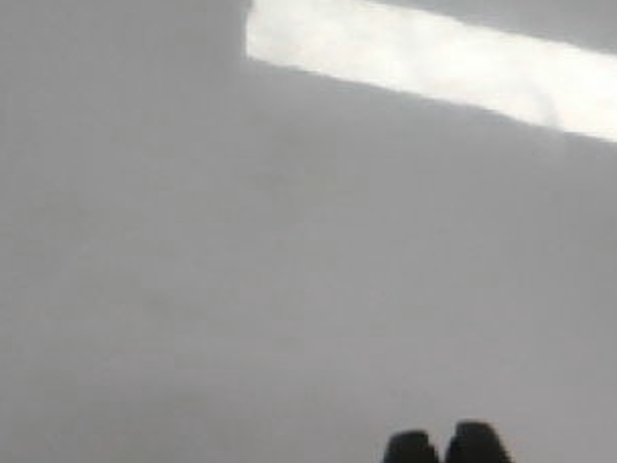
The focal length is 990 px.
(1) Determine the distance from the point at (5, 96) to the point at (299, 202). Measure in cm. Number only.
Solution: 6.8
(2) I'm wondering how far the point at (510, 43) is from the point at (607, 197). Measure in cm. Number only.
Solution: 4.3
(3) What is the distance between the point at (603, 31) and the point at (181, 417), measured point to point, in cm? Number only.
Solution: 13.1
